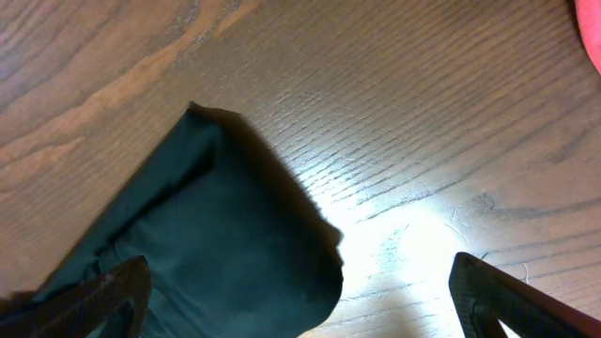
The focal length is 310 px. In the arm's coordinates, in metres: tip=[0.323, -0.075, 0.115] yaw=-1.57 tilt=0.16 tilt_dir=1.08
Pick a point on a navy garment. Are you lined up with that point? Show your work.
Navy garment: pixel (245, 266)
Where the gripper would land: (324, 154)
Gap right in the picture ≈ -0.055 m
Gap up in the picture ≈ -0.084 m
Picture right, in the arm's axes = (cos(yaw), sin(yaw)) = (cos(-1.57), sin(-1.57)) = (0.001, -1.000)
Picture up, in the arm's axes = (-sin(yaw), cos(yaw)) = (1.000, 0.001)
Move = gap right * picture right + gap up * picture up = -0.055 * (0.001, -1.000) + (-0.084) * (1.000, 0.001) = (-0.084, 0.055) m
Goal = tip + move = (0.323, -0.075) + (-0.084, 0.055) = (0.239, -0.020) m
Distance to move = sqrt((-0.084)^2 + 0.055^2) = 0.100 m
Lined up (within 0.02 m)? 0.100 >= 0.02, so no
